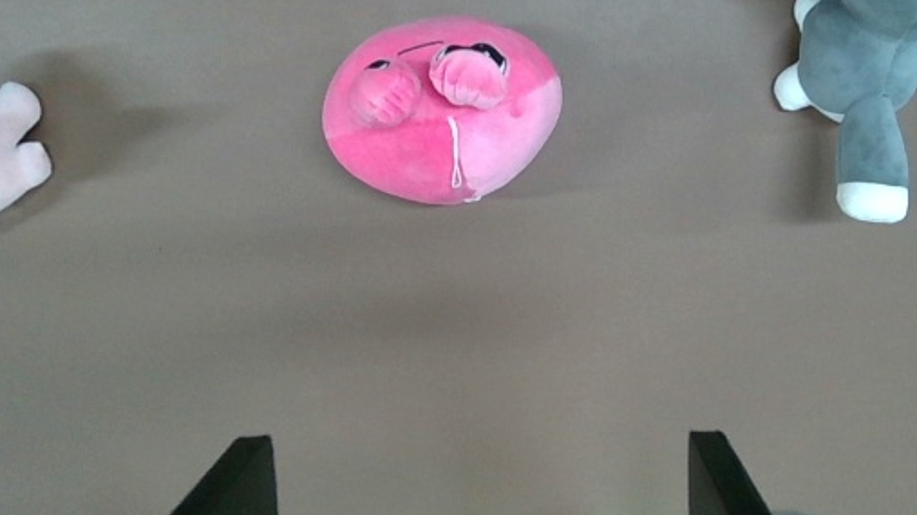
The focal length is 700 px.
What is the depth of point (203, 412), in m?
0.689
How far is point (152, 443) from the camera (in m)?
0.695
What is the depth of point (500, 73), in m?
0.460
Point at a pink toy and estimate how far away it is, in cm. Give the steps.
Location: (442, 105)
Edge pixels: (337, 74), (543, 142)
Apparent size = sqrt((543 - 337)**2 + (142 - 74)**2) = 217 px
Physical size ~ 16.4 cm
Depth = focal length * physical size / apparent size = 700 * 16.4 / 217 = 52.9 cm
